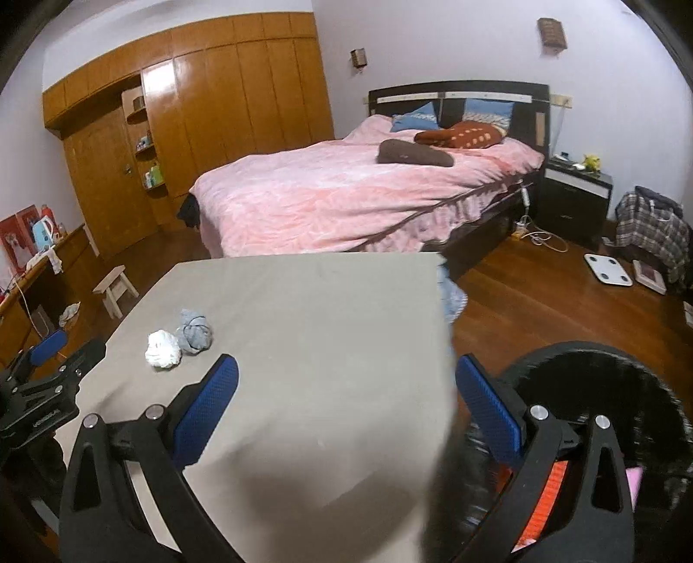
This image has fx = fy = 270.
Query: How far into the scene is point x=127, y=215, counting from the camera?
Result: approx. 2.417 m
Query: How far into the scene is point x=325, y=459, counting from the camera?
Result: approx. 0.187 m
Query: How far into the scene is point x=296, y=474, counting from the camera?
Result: approx. 0.177 m
